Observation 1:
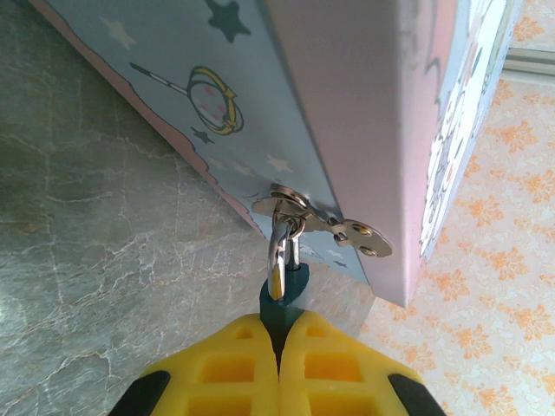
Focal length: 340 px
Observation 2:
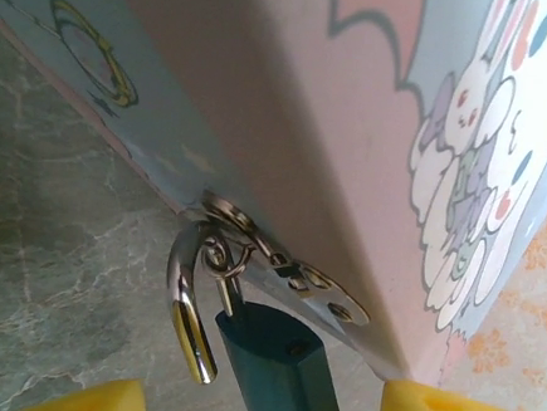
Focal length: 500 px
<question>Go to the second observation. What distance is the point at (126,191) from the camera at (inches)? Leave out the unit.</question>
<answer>4.8</answer>
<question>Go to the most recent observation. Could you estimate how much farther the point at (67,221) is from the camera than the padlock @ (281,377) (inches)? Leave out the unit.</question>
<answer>0.9</answer>
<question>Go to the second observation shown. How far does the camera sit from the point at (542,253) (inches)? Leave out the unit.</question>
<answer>24.1</answer>
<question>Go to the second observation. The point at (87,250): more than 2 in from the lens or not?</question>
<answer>Yes</answer>
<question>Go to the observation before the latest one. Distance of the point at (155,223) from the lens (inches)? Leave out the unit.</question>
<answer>4.9</answer>
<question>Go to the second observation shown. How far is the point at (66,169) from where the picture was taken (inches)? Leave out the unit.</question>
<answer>4.2</answer>
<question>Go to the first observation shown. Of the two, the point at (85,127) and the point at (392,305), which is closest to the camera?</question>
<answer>point at (85,127)</answer>
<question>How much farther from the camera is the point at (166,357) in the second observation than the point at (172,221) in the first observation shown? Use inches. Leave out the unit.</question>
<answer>1.2</answer>
